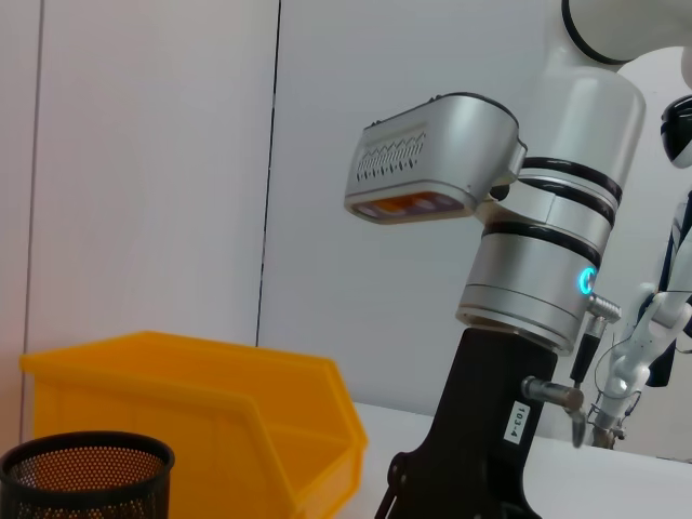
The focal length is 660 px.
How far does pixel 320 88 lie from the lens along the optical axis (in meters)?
0.868

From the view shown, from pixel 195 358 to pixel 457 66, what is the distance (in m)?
0.489

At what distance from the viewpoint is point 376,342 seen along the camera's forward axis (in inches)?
33.41

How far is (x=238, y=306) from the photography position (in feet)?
2.810

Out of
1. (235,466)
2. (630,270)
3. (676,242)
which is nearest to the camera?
(235,466)

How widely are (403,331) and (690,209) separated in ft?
4.467

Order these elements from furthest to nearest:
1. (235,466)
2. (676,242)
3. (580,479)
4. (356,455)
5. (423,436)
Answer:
(676,242) > (423,436) > (580,479) > (356,455) > (235,466)

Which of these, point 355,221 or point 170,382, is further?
point 355,221

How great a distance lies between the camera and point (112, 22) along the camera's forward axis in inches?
23.62

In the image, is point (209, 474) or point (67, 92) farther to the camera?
point (67, 92)

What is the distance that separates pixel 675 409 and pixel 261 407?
2.143 meters

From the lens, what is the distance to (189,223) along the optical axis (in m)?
0.736

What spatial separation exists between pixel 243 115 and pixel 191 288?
0.759 ft

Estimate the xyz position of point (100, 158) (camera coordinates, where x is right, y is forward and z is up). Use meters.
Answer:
(-0.215, 0.596, 0.094)

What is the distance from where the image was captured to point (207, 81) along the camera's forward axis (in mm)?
745

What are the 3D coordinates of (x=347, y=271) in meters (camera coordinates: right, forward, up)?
(0.011, 0.862, -0.012)

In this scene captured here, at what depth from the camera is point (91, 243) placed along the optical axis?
23.41 inches

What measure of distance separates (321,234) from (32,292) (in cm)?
40.9

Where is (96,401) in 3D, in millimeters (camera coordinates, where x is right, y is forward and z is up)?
(-158, 434, -91)

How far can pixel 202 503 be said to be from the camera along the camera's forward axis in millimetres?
412

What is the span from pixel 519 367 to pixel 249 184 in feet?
1.925

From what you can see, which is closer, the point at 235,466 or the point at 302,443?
the point at 235,466

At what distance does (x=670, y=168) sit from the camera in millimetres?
2063
